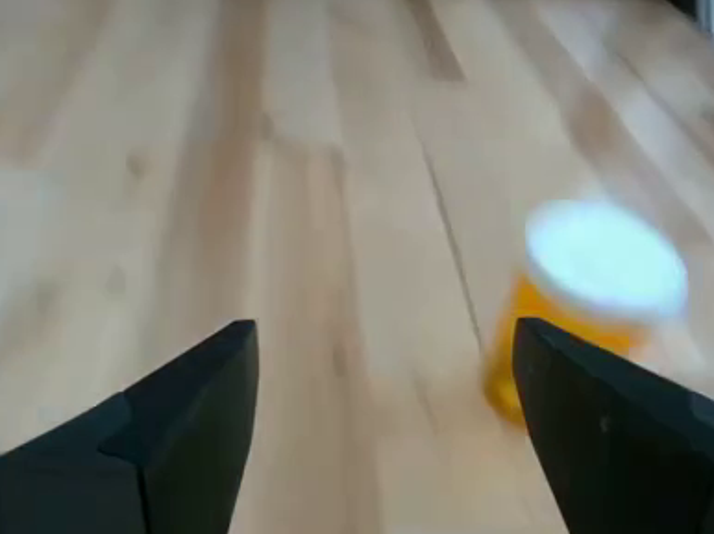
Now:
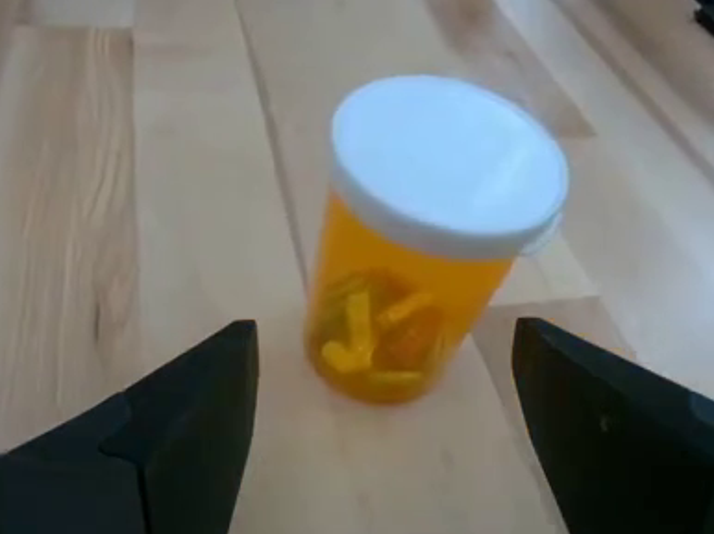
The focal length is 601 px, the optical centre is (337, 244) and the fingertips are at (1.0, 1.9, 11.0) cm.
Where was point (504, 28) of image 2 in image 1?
[630, 146]
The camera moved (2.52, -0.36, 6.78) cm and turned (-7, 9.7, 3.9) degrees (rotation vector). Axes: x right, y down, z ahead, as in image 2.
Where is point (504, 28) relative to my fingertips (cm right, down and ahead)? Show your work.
In image 1: (630, 146)
Lens distortion: small
With the camera's turn undone = (630, 146) rotated by (7, -9.7, -3.9) degrees = (510, 62)
Shift in y = 62 - 28 = 34 px
Pixels from centre = 62 - 244 = -182 px
Depth = (focal length × move down - pixels from centre × move ahead) / shift = (601 × (-0.36) - (-182) × 6.78) / 34 = (-216.36 - (-1233.96)) / 34 = 1017.6 / 34 = 29.9 cm
Right of the camera = (x - centre x) × depth / focal length = (504 - 337) × 29.9 / 601 = 8.3 cm
Down from the camera = (y - centre y) × depth / focal length = (28 - 244) × 29.9 / 601 = -10.7 cm
From the fingertips = (right, down, depth) - fingertips = (8.3, -10.7, 29.9) - (1.0, 1.9, 11.0) = (7.3, -12.6, 18.9) cm
Between the fingers? no
